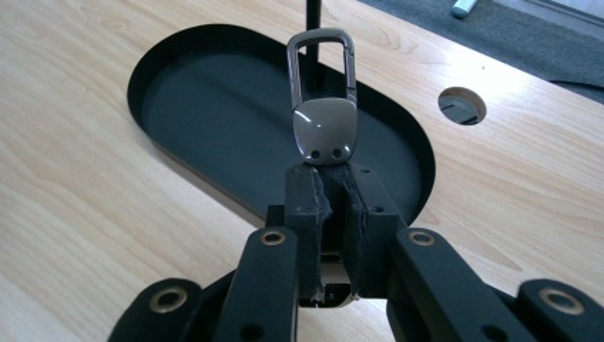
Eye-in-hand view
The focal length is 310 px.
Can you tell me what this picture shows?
A black robot gripper is holding a shiny metal clip above a wooden surface with a dark tray on it.

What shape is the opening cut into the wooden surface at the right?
Round

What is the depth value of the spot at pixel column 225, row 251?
25.2 cm.

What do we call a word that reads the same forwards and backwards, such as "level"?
A word that reads the same in both directions is called a palindrome.

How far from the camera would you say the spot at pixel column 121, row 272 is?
24.4 cm.

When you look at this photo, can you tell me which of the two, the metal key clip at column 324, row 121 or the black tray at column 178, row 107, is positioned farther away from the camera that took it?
The black tray.

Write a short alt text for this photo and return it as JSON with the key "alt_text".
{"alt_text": "Gripper jaws holding a shiny metal clip over a dark tray on a wooden table"}

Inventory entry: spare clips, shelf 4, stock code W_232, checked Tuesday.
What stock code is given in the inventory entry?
The stock code is W_232.

